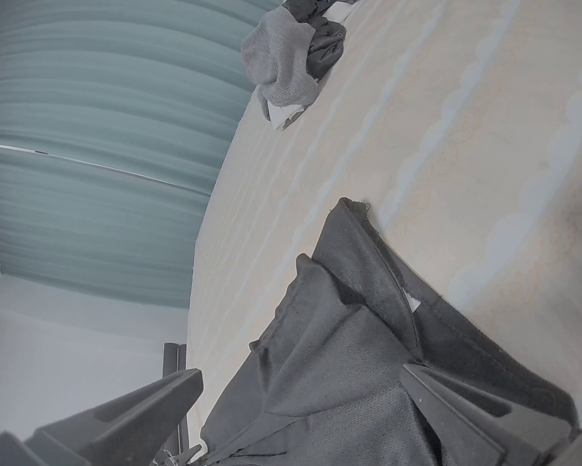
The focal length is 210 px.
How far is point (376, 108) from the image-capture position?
0.178m

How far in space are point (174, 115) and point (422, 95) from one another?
1.545m

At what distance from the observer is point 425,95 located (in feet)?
0.433

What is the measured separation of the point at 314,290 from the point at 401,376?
0.105m

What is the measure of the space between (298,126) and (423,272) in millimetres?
296

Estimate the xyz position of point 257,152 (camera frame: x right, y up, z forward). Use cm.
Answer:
(-8.2, 19.8, 51.4)

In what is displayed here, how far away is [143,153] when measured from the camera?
51.28 inches

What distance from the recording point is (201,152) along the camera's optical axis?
1.415 m

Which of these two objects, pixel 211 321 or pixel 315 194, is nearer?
pixel 315 194

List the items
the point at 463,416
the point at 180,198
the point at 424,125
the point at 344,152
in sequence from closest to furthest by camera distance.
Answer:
the point at 463,416 < the point at 424,125 < the point at 344,152 < the point at 180,198

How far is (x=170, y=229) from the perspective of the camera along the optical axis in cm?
169.1

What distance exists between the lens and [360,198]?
17.0cm

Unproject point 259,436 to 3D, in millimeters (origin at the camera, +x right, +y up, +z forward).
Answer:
(-39, -235, 180)

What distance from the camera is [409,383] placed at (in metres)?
0.070

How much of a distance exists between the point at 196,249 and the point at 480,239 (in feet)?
4.914

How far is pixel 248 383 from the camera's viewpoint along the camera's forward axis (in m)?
0.237

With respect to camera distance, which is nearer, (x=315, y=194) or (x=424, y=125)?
(x=424, y=125)

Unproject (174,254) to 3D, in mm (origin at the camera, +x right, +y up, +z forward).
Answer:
(-1083, -171, 1841)

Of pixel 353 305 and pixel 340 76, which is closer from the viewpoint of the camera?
pixel 353 305

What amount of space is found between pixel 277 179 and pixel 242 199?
195mm

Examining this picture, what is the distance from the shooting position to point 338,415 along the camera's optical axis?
106 millimetres

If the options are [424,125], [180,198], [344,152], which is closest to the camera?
[424,125]

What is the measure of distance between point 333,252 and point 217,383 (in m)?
0.426
